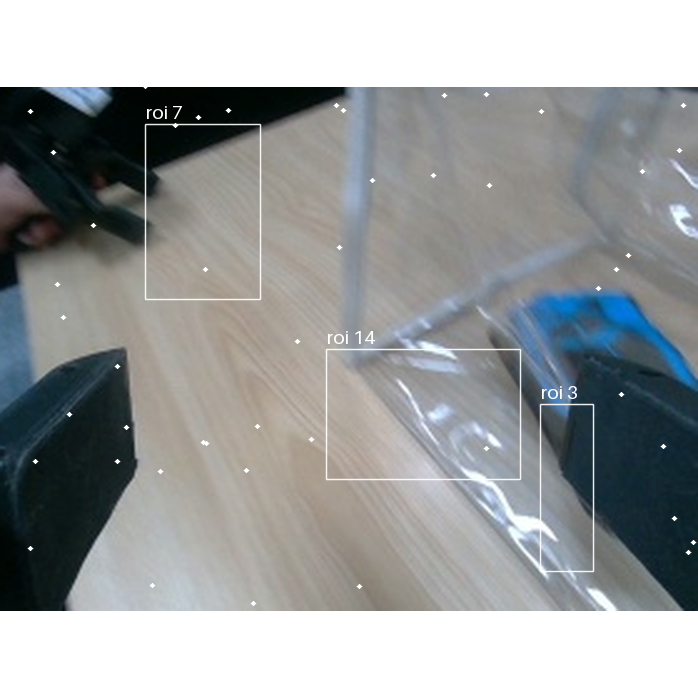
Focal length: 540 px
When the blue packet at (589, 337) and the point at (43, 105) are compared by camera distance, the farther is the point at (43, 105).
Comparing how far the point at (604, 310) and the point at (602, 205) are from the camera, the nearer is the point at (604, 310).
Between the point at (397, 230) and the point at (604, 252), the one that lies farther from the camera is the point at (397, 230).
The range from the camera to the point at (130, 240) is 17.8 inches.
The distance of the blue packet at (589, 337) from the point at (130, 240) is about 14.2 inches.
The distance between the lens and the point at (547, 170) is 17.9 inches.
